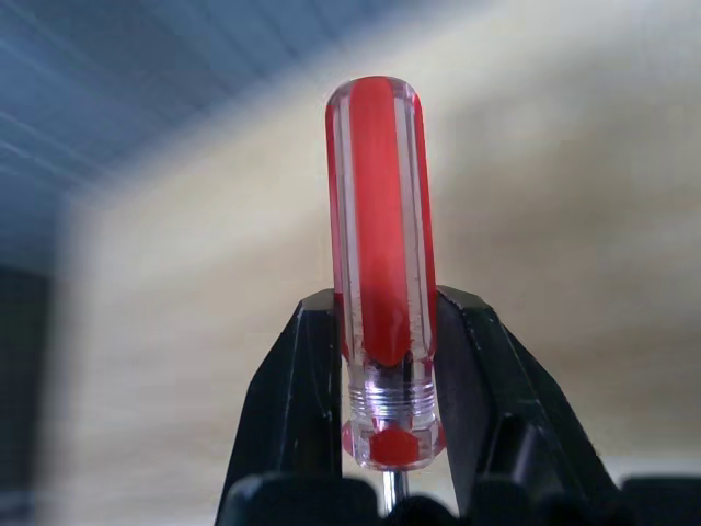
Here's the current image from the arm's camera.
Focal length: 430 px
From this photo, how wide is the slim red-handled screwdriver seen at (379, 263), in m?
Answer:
0.022 meters.
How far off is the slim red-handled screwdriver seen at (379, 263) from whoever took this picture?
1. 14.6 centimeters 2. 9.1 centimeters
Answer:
2.
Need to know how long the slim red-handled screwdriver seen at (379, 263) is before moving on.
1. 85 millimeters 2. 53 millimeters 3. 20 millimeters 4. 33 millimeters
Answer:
1.
